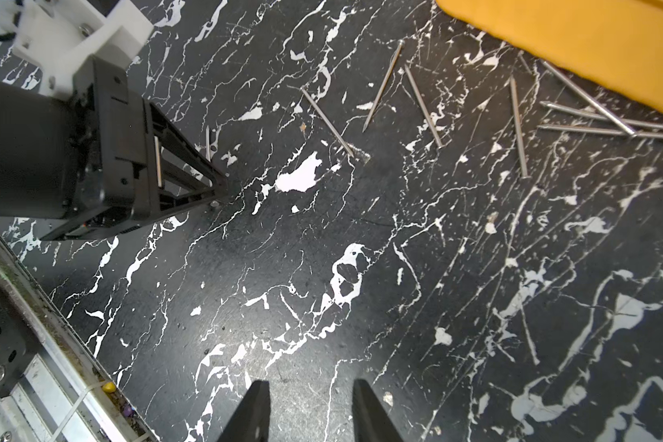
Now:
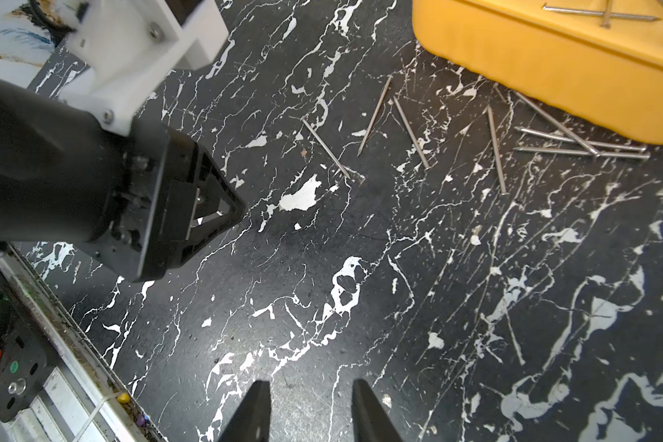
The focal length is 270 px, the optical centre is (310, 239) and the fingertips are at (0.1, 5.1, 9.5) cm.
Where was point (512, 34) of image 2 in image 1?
out of view
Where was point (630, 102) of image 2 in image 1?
out of view
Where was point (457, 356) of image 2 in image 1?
[466, 353]
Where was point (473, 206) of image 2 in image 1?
[489, 190]
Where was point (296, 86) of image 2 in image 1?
[295, 52]
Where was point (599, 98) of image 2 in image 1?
[638, 70]
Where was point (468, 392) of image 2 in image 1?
[476, 392]
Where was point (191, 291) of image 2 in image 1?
[179, 276]
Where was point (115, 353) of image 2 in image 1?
[99, 341]
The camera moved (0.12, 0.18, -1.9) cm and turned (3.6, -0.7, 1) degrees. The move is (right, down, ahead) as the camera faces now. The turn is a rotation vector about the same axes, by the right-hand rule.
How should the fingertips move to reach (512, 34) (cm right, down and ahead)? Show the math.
Same point in image 1: out of view, so can't triangulate
Estimated depth ≈ 17.5 cm
Right of the camera ≈ 13.2 cm
Down from the camera ≈ -12.4 cm
From the fingertips = (right, down, depth) - fingertips = (13.2, -12.4, 17.5) - (0.1, 5.1, 9.5) = (13.1, -17.5, 8.0) cm
Between the fingers? no
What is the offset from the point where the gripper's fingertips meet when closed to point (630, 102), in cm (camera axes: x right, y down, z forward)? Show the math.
Same point in image 1: out of view, so can't triangulate
Estimated depth ≈ 16.1 cm
Right of the camera ≈ 19.1 cm
Down from the camera ≈ -7.6 cm
From the fingertips = (right, down, depth) - fingertips = (19.1, -7.6, 16.1) - (0.1, 5.1, 9.5) = (19.0, -12.7, 6.6) cm
Between the fingers? no
